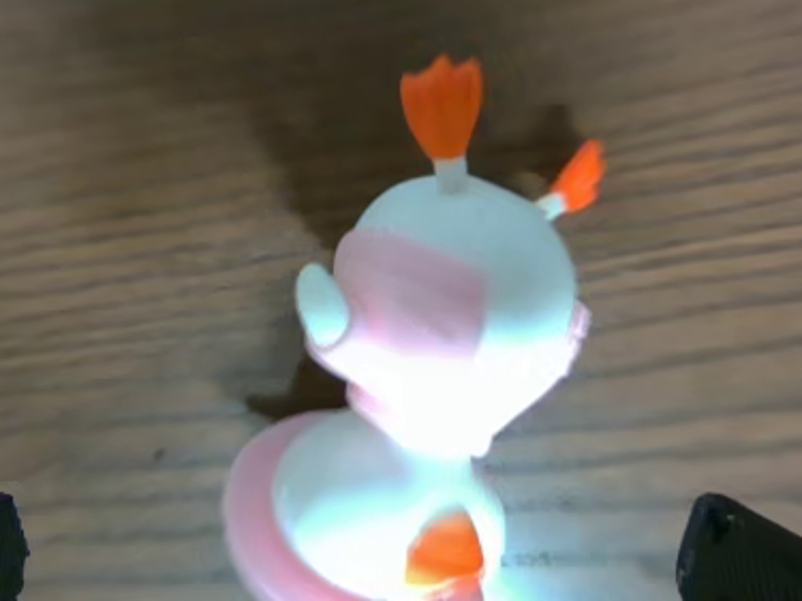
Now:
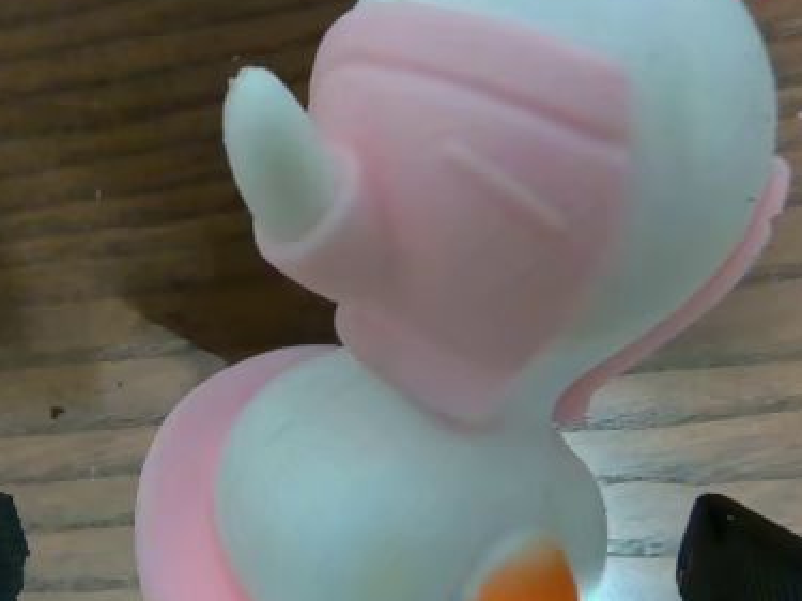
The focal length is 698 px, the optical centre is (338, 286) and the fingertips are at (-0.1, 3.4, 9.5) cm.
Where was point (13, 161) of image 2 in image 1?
[147, 292]
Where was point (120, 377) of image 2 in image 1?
[203, 431]
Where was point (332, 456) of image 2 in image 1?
[343, 464]
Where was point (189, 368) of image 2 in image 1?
[248, 425]
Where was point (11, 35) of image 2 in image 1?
[155, 217]
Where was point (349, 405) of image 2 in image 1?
[350, 439]
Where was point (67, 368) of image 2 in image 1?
[167, 426]
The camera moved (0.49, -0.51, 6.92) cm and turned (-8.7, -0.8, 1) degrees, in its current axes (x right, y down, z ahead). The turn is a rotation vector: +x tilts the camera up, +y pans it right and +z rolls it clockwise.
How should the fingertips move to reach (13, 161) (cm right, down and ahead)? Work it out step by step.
Match in image 1: (147, 292)
Lens distortion: small
Corrected for the turn = (147, 292) rotated by (8.7, 0.8, -1) degrees = (155, 189)
Disparity in x = 155 - 13 = 142 px
Pixels from centre = 155 - 338 = -183 px
Depth = (focal length × move right - pixels from centre × move ahead) / disparity = (698 × 0.49 - (-183) × 6.92) / 142 = (342.02 - (-1266.36)) / 142 = 1608.38 / 142 = 11.3 cm
Right of the camera = (x - centre x) × depth / focal length = (13 - 338) × 11.3 / 698 = -5.3 cm
Down from the camera = (y - centre y) × depth / focal length = (161 - 286) × 11.3 / 698 = -2.0 cm
Offset = (right, down, depth) - fingertips = (-5.3, -2.0, 11.3) - (-0.1, 3.4, 9.5) = (-5.2, -5.4, 1.8) cm
If I closed now, would that point be between the fingertips? no
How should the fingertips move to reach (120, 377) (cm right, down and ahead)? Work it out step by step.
Match in image 1: (203, 431)
Lens distortion: small
Corrected for the turn = (203, 431) rotated by (8.7, 0.8, -1) degrees = (217, 325)
Disparity in x = 217 - 120 = 97 px
Pixels from centre = 217 - 338 = -121 px
Depth = (focal length × move right - pixels from centre × move ahead) / disparity = (698 × 0.49 - (-121) × 6.92) / 97 = (342.02 - (-837.32)) / 97 = 1179.34 / 97 = 12.2 cm
Right of the camera = (x - centre x) × depth / focal length = (120 - 338) × 12.2 / 698 = -3.8 cm
Down from the camera = (y - centre y) × depth / focal length = (377 - 286) × 12.2 / 698 = 1.6 cm
Offset = (right, down, depth) - fingertips = (-3.8, 1.6, 12.2) - (-0.1, 3.4, 9.5) = (-3.7, -1.8, 2.7) cm
If I closed now, would that point be between the fingertips? no
